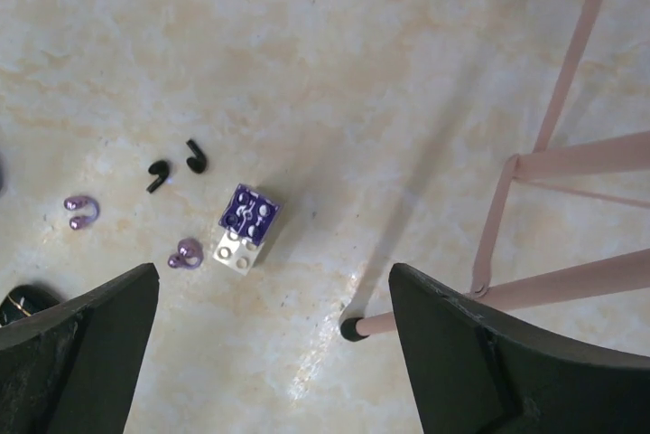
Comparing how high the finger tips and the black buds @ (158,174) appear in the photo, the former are lower.
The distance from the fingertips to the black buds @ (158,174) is 0.224 metres.
